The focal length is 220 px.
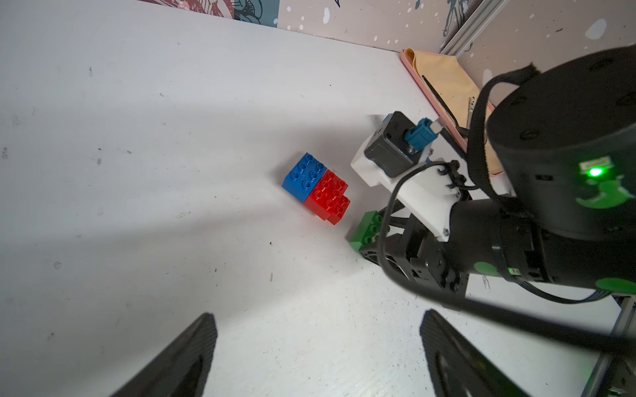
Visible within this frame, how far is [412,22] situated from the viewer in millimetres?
614

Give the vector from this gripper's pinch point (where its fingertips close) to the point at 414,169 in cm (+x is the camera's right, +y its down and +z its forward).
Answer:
(7.0, -6.7, 6.3)

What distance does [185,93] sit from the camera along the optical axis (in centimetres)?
29.2

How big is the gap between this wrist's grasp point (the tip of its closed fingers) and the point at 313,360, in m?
0.154

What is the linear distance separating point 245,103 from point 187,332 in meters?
0.302

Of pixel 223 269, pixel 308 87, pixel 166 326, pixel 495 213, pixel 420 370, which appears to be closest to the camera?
pixel 495 213

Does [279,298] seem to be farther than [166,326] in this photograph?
Yes

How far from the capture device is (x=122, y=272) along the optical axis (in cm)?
18.9

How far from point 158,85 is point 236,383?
32.1cm

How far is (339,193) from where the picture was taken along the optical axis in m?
0.272

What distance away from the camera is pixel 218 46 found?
355mm

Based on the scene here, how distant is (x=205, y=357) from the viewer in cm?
8.7

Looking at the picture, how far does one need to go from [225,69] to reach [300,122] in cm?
13.5

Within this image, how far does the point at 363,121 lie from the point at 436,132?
0.280 meters

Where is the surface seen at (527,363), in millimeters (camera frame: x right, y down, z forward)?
(290, 219, 306)

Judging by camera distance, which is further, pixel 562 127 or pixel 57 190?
pixel 57 190

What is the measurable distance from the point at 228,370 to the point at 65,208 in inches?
7.55

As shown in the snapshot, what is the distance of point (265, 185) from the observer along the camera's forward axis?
0.907ft

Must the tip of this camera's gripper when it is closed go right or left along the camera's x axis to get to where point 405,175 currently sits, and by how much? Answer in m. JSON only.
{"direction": "right", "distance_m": 0.063}

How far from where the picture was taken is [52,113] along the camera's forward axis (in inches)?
8.73

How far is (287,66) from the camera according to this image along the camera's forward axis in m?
0.398

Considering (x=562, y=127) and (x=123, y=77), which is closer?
(x=562, y=127)

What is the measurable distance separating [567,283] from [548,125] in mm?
98

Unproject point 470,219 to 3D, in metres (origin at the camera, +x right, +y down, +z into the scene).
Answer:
(0.115, 0.018, 0.166)

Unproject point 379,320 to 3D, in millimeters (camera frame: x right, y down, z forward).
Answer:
(72, 135, 254)

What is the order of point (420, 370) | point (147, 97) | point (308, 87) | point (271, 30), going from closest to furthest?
point (420, 370), point (147, 97), point (308, 87), point (271, 30)

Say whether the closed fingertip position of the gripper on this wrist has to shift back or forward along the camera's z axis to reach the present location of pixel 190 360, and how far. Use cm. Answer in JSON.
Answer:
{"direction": "back", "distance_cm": 1.9}
